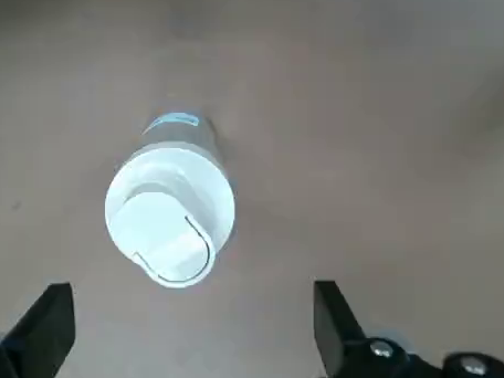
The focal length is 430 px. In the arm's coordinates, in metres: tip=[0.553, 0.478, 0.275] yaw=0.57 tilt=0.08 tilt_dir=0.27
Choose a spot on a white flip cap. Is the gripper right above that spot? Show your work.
White flip cap: at (171, 219)
Where the gripper would land: (197, 268)
Error right in the picture ≈ -0.010 m
Error up in the picture ≈ 0.022 m
Picture right, in the arm's axes = (cos(yaw), sin(yaw)) = (cos(0.57), sin(0.57)) = (0.842, 0.540)
Picture up, in the arm's axes = (-sin(yaw), cos(yaw)) = (-0.540, 0.842)
Move = error right * picture right + error up * picture up = -0.010 * (0.842, 0.540) + 0.022 * (-0.540, 0.842) = (-0.020, 0.013) m
New position = tip + move = (0.553, 0.478) + (-0.020, 0.013) = (0.533, 0.491) m
Distance to move = sqrt((-0.020)^2 + 0.013^2) = 0.024 m
Lined up (within 0.02 m)? 0.024 >= 0.02, so no
